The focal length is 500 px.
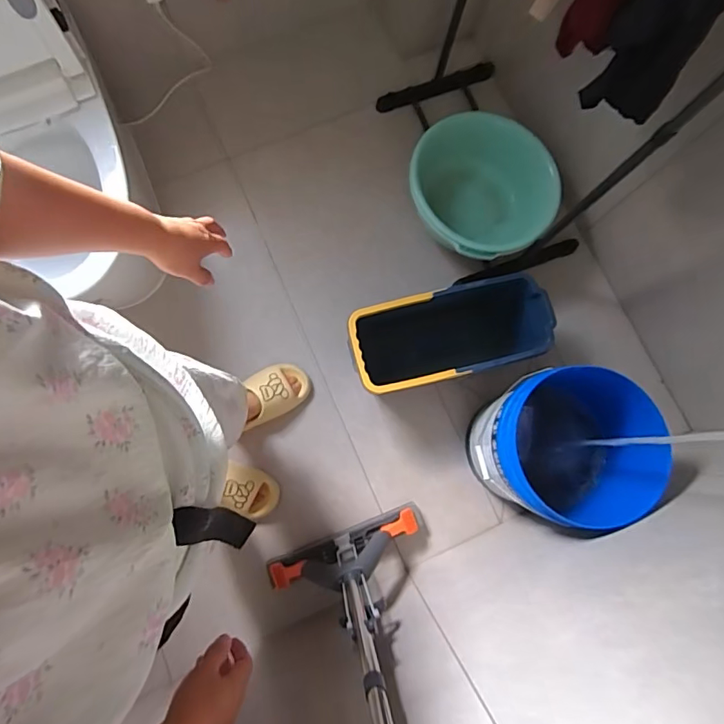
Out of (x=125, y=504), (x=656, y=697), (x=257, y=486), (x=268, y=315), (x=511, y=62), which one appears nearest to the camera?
(x=125, y=504)

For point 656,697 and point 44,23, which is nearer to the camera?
point 656,697

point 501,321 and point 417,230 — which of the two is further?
point 417,230

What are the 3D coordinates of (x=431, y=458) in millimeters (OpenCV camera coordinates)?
(179, 252, 1340)

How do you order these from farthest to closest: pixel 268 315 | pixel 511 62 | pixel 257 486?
1. pixel 511 62
2. pixel 268 315
3. pixel 257 486

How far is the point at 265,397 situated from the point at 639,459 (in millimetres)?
843

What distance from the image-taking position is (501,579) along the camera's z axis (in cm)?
98.1

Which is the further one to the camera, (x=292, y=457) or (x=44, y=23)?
(x=292, y=457)

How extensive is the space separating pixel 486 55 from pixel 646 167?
720 millimetres

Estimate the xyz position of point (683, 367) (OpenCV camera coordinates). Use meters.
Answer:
(0.819, 0.012, 1.323)

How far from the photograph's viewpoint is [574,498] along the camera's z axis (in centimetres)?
117.5

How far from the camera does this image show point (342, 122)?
1536 mm

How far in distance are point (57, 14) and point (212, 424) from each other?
38.36 inches

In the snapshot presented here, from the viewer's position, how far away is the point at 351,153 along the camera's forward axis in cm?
145.1

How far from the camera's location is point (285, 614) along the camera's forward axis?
3.921 ft

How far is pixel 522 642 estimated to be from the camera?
2.411 feet

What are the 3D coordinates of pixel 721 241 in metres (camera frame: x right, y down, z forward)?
(0.777, -0.262, 1.114)

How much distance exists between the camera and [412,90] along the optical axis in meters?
1.521

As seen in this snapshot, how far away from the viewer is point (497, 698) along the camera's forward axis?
633mm

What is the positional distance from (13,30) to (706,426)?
1.762 metres

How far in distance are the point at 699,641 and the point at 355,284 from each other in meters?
1.054

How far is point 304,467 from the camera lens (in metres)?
1.318

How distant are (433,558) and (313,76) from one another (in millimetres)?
1560
